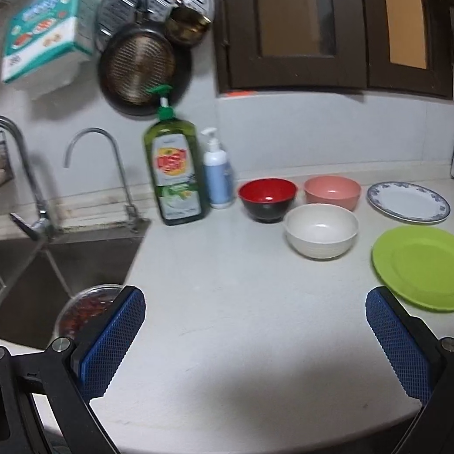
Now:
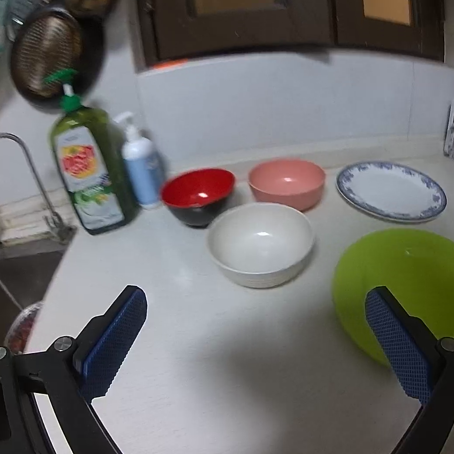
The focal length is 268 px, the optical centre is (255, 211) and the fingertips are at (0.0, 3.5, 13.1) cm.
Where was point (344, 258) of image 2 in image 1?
[378, 241]
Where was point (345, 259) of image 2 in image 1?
[379, 242]
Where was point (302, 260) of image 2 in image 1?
[350, 240]
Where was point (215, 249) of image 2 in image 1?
[288, 232]
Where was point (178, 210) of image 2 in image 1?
[251, 207]
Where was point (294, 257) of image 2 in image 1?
[345, 238]
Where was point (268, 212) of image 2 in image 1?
[325, 209]
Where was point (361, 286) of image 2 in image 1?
[389, 263]
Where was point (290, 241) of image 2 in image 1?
[342, 229]
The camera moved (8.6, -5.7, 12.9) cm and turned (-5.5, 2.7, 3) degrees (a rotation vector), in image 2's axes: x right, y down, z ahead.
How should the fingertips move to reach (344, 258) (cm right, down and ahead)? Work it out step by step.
Same point in image 1: (378, 241)
Lens distortion: large, but it mostly cancels out here
With the camera's turn undone = (378, 241) rotated by (5.5, -2.7, -3) degrees = (363, 209)
Disparity in y = 209 - 258 = -49 px
Pixels from centre = 209 - 211 = -2 px
Depth = (focal length × move down - pixels from centre × move ahead) / disparity = (268 × (-5.7) - (-2) × 12.9) / (-49) = (-1527.6 - (-25.8)) / (-49) = -1501.8 / (-49) = 30.6 cm
Right of the camera ≈ 10.8 cm
Down from the camera ≈ 5.7 cm
Offset = (right, down, depth) - fingertips = (10.8, 5.7, 30.6) - (0.0, 3.5, 13.1) = (10.8, 2.2, 17.5) cm
Between the fingers? no
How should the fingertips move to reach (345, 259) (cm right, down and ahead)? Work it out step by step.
Same point in image 1: (379, 242)
Lens distortion: large, but it mostly cancels out here
With the camera's turn undone = (379, 242) rotated by (5.5, -2.7, -3) degrees = (364, 210)
Disparity in y = 210 - 259 = -49 px
Pixels from centre = 210 - 211 = -1 px
Depth = (focal length × move down - pixels from centre × move ahead) / disparity = (268 × (-5.7) - (-1) × 12.9) / (-49) = (-1527.6 - (-12.9)) / (-49) = -1514.7 / (-49) = 30.9 cm
Right of the camera ≈ 11.0 cm
Down from the camera ≈ 5.9 cm
Offset = (right, down, depth) - fingertips = (11.0, 5.9, 30.9) - (0.0, 3.5, 13.1) = (11.0, 2.4, 17.8) cm
Between the fingers? no
